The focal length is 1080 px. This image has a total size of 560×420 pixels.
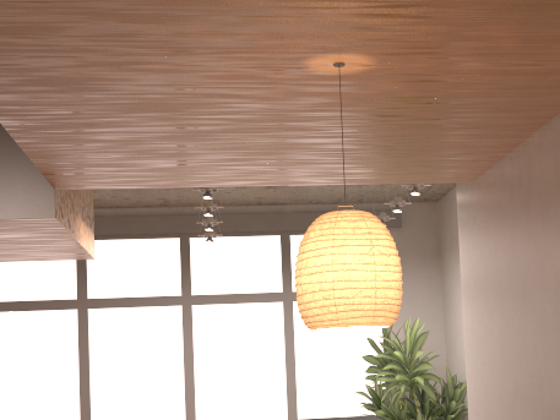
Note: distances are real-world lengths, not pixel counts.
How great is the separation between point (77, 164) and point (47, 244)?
197 centimetres

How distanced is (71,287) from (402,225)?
3418 millimetres

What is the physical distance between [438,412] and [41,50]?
673 centimetres

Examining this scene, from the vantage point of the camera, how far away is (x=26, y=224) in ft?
22.7

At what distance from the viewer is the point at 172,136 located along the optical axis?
5.42 metres

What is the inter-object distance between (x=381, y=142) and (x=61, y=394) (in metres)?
6.23

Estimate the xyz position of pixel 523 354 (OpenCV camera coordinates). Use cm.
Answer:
(133, 79, 578)

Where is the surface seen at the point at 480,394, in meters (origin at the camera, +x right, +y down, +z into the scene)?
(1.28, 1.18, 6.76)

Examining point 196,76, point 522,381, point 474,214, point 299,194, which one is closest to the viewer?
point 196,76

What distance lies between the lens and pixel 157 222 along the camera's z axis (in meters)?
11.1

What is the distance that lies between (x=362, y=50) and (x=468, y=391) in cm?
362

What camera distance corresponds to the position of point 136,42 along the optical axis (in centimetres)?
396

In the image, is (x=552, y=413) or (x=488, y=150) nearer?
(x=552, y=413)

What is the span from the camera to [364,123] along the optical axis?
5237 mm

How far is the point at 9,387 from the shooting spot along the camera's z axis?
1084cm

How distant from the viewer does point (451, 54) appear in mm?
4168

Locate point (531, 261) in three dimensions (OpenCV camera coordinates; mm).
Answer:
(1326, 269, 5620)

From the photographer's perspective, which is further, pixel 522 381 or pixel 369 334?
pixel 369 334

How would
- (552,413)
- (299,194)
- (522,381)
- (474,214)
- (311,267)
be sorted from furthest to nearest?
(299,194), (474,214), (522,381), (552,413), (311,267)

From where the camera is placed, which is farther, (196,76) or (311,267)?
(196,76)

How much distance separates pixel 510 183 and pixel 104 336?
599 cm

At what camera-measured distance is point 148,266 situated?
1111cm

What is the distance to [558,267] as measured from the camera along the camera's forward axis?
5173 mm
